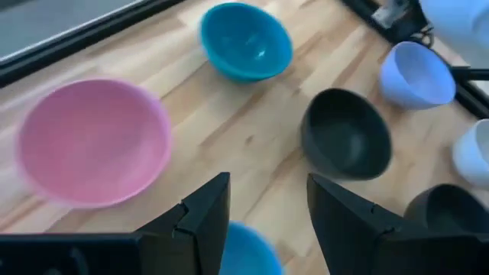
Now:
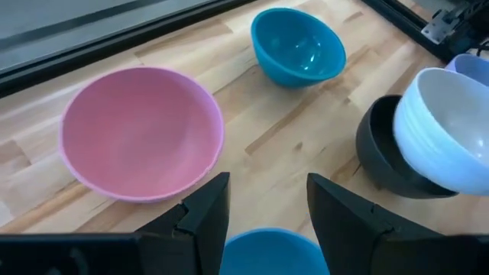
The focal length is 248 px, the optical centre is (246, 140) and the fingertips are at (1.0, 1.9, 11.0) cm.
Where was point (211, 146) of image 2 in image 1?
[162, 150]
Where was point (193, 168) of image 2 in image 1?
[147, 171]
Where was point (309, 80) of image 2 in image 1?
[257, 79]
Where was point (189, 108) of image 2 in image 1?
[141, 113]
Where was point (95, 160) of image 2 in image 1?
[52, 170]
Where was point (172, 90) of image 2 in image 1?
[123, 98]
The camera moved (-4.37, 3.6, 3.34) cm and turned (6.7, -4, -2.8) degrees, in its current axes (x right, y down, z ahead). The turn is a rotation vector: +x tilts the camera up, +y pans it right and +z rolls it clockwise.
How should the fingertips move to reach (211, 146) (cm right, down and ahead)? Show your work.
Match in image 1: (162, 150)
Lens distortion: small
Corrected for the turn = (162, 150) rotated by (-6.7, 4, 2.8) degrees = (179, 175)
Parallax in x = 179 - 211 = -32 px
Pixels from centre = 179 - 246 = -67 px
Depth = (focal length · move right - pixels from centre · move ahead) / parallax = (248 · (-4.37) - (-67) · 3.34) / (-32) = (-1083.76 - (-223.78)) / (-32) = -859.98 / (-32) = 26.9 cm
Right of the camera = (x - centre x) · depth / focal length = (211 - 246) · 26.9 / 248 = -3.8 cm
Down from the camera = (y - centre y) · depth / focal length = (146 - 140) · 26.9 / 248 = 0.7 cm
From the fingertips = (right, down, depth) - fingertips = (-3.8, 0.7, 26.9) - (1.0, 1.9, 11.0) = (-4.8, -1.2, 15.9) cm
Between the fingers? no
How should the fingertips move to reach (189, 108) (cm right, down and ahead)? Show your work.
Match in image 1: (141, 113)
Lens distortion: small
Corrected for the turn = (141, 113) rotated by (-6.7, 4, 2.8) degrees = (162, 138)
Parallax in y = 138 - 108 = 30 px
Pixels from centre = 138 - 140 = -2 px
Depth = (focal length · move down - pixels from centre · move ahead) / parallax = (248 · 3.6 - (-2) · 3.34) / 30 = (892.8 - (-6.68)) / 30 = 899.48 / 30 = 30.0 cm
Right of the camera = (x - centre x) · depth / focal length = (189 - 246) · 30.0 / 248 = -6.9 cm
Down from the camera = (y - centre y) · depth / focal length = (108 - 140) · 30.0 / 248 = -3.9 cm
From the fingertips = (right, down, depth) - fingertips = (-6.9, -3.9, 30.0) - (1.0, 1.9, 11.0) = (-7.9, -5.8, 19.0) cm
Between the fingers? no
